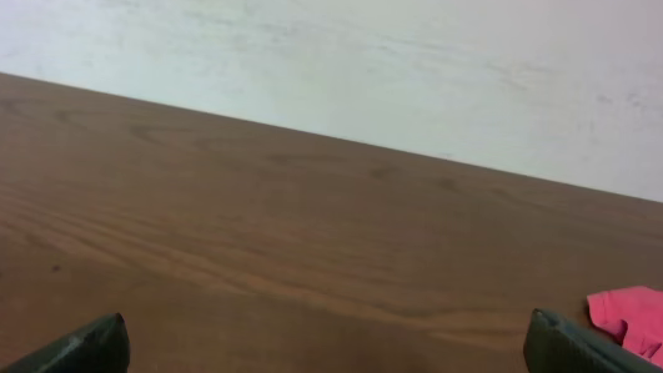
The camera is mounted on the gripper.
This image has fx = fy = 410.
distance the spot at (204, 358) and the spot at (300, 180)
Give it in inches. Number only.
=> 10.1
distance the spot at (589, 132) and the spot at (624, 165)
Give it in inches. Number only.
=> 2.9
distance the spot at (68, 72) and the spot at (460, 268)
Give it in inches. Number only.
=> 24.8
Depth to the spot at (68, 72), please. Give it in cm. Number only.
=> 61.7
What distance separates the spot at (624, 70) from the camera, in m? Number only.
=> 0.511
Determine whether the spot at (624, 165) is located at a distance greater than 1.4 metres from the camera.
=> No
